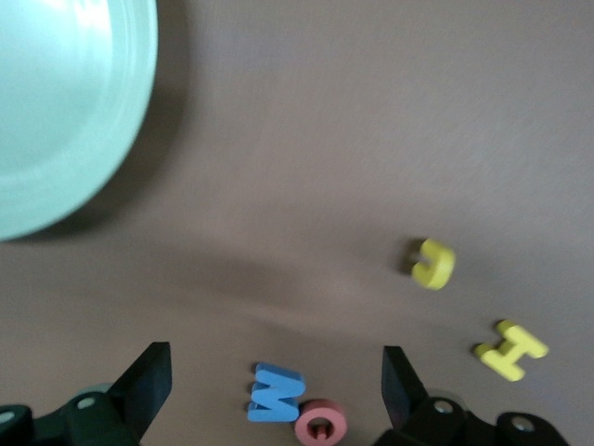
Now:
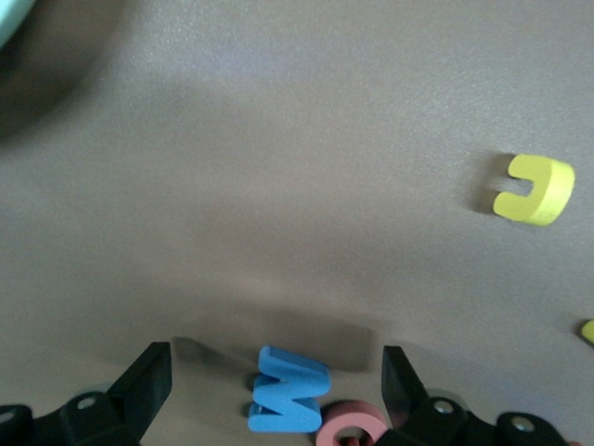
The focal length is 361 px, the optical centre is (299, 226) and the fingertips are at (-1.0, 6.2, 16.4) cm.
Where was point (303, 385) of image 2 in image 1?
[286, 389]
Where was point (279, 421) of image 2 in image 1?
[269, 414]
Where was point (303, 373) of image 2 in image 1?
[286, 381]
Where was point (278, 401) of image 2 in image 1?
[269, 400]
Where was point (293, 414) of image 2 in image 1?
[279, 409]
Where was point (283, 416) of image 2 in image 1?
[272, 410]
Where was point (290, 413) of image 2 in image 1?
[277, 408]
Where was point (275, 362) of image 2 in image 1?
[267, 374]
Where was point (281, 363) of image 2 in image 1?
[271, 374]
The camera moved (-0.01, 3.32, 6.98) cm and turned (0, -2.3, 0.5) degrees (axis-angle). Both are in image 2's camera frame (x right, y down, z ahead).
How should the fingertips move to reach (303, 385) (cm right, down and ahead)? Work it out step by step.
In image 1: (286, 389)
Lens distortion: small
Corrected for the turn = (286, 389) rotated by (0, 2.3, -0.5) degrees = (302, 389)
Disparity in y = 389 - 385 = 4 px, too small to triangulate
Depth by eye: about 15.0 cm
Right of the camera = (x - centre x) * depth / focal length = (303 - 299) * 15.0 / 361 = 0.2 cm
Down from the camera = (y - centre y) * depth / focal length = (385 - 226) * 15.0 / 361 = 6.6 cm
Offset = (right, down, depth) - fingertips = (0.2, 6.6, 15.0) - (-1.0, 6.2, 16.4) = (1.2, 0.4, -1.4) cm
Is that point where the fingertips would close? yes
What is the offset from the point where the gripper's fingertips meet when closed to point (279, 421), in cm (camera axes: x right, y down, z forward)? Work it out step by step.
In image 1: (269, 414)
Lens distortion: small
Corrected for the turn = (269, 414) rotated by (0, 2.3, -0.5) degrees = (285, 414)
Disparity in y = 414 - 421 = -7 px, too small to triangulate
Depth by eye: about 15.6 cm
Right of the camera = (x - centre x) * depth / focal length = (279 - 299) * 15.6 / 361 = -0.9 cm
Down from the camera = (y - centre y) * depth / focal length = (421 - 226) * 15.6 / 361 = 8.4 cm
Offset = (right, down, depth) - fingertips = (-0.9, 8.4, 15.6) - (-1.0, 6.2, 16.4) = (0.1, 2.2, -0.8) cm
Is that point where the fingertips would close? no
